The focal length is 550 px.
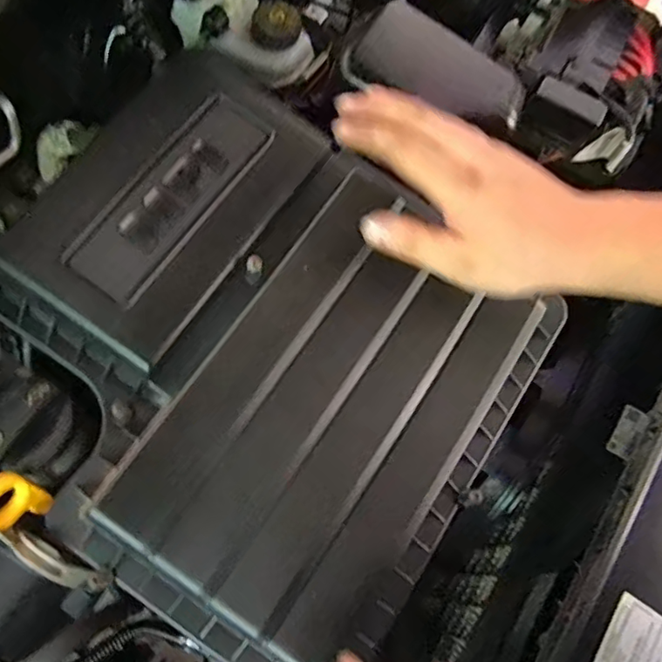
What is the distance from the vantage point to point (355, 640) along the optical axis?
327 mm

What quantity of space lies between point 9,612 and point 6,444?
11.8 centimetres

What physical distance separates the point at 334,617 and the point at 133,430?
0.173 metres

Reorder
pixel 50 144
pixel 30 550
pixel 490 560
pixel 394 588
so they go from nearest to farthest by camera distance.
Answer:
pixel 30 550
pixel 394 588
pixel 490 560
pixel 50 144

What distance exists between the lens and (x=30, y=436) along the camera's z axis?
1.056 ft

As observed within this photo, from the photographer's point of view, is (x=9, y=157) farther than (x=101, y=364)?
Yes

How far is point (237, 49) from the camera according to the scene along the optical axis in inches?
22.79

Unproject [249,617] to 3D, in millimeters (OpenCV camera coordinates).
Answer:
(-49, 172, 310)

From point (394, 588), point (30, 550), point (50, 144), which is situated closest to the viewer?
point (30, 550)

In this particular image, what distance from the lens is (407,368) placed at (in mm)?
420

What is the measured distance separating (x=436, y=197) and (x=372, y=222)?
40mm

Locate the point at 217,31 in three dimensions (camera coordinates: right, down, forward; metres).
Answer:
(-0.117, -0.300, 0.569)

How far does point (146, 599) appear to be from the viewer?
0.313 metres

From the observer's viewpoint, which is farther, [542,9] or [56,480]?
[542,9]

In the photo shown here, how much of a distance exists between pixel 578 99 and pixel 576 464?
0.342m

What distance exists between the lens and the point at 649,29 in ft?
1.953

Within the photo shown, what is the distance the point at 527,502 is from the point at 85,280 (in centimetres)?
45.0

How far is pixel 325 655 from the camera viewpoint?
1.042ft

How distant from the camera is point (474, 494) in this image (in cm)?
36.4

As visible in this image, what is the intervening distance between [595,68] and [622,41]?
0.183 feet

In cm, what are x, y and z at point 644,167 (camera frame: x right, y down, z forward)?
(36.0, -18.6, 69.3)

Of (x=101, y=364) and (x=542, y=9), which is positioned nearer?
(x=101, y=364)

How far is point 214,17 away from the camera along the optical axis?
0.566m
